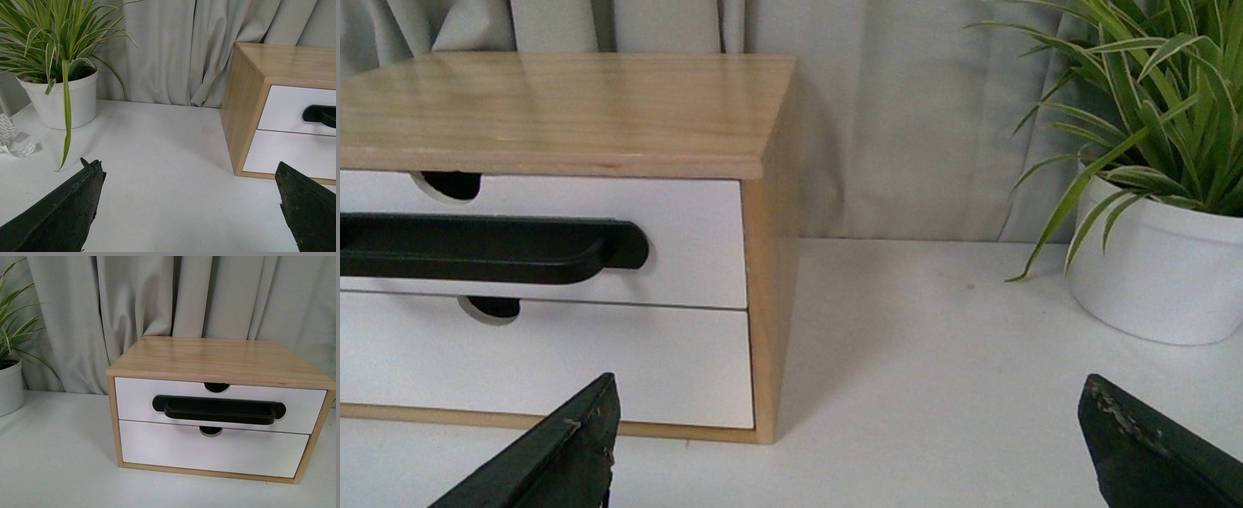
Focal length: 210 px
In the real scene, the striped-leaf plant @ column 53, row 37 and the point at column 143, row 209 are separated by 0.315 m, point to point.
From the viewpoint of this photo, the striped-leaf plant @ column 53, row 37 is 0.331 m away.
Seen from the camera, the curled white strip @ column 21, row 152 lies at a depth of 0.433 m.
